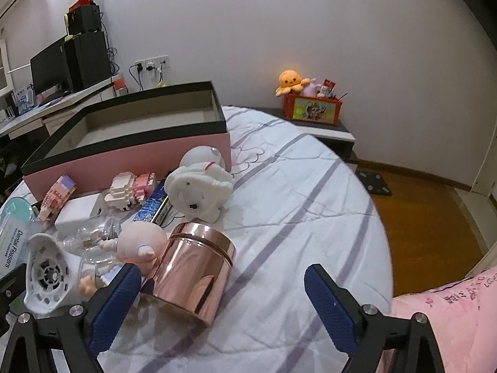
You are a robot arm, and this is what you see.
1. If the two objects were slid sideways until they lined up along the camera's line of sight, which would block the other from view, the rose-gold metal canister or the white plush bear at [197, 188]?
the rose-gold metal canister
2. If the rose-gold metal canister and the white plush bear were lined up directly in front of the lens without changing how far each is from it, which would stay fully visible, the rose-gold metal canister or the white plush bear?
the rose-gold metal canister
